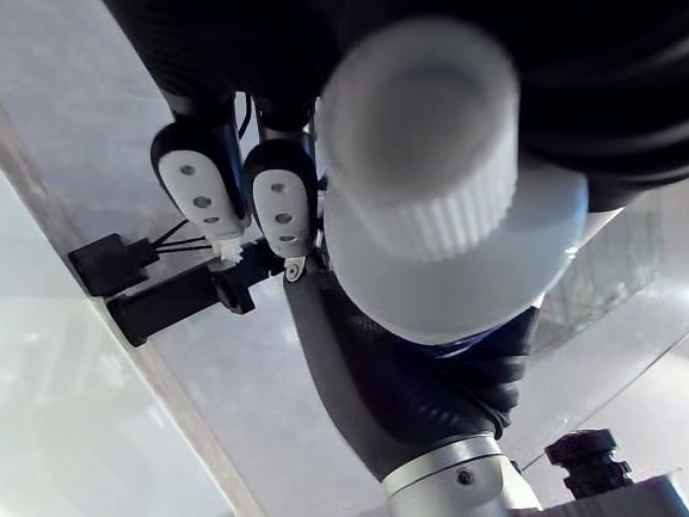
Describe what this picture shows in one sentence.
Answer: A black robotic hand with pale fingertip pads is close to a bottle with a white ribbed cap, seen from a wrist-mounted or gripper camera.
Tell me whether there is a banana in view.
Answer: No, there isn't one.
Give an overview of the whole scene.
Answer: A capped bottle fills much of the middle of the view, with black mechanical fingers around it. Behind them are a black robotic part with a silver and white collar, some small black fittings and thin dark wires. The background is mostly pale grey and white surfaces.
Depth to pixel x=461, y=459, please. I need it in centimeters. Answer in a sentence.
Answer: In this image, the depth of pixel x=461, y=459 is roughly 9.9 centimetres.
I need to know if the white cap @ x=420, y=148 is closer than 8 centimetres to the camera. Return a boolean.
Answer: True
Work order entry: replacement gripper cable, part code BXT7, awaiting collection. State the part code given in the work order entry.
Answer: The part code is BXT7.
